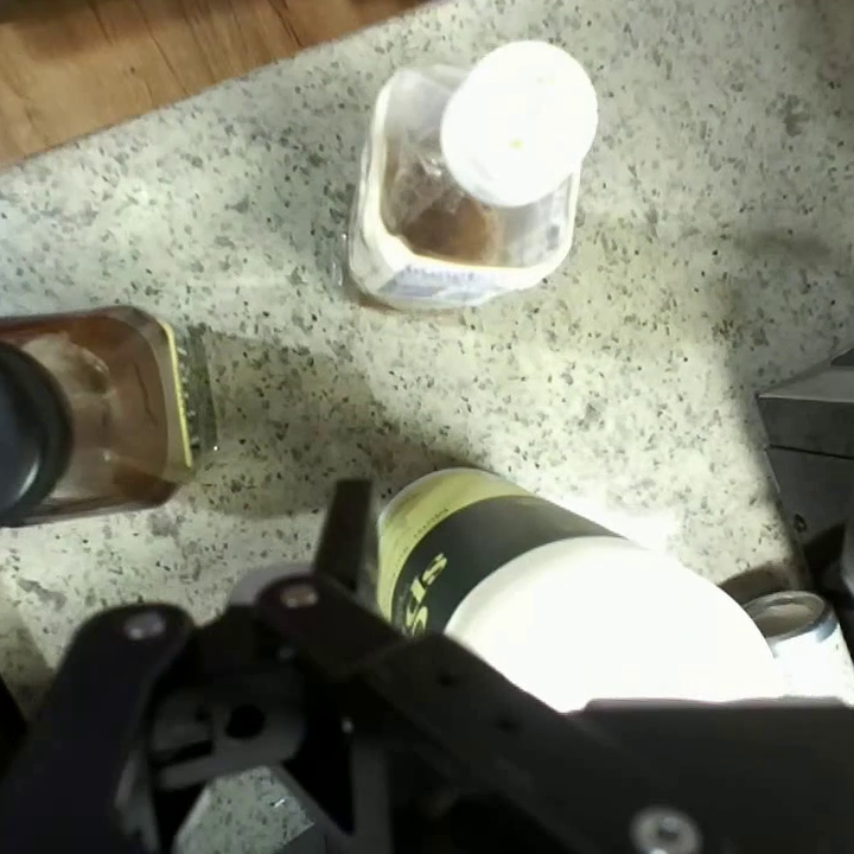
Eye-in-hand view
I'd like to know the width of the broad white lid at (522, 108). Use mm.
30
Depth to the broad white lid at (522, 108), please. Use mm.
183
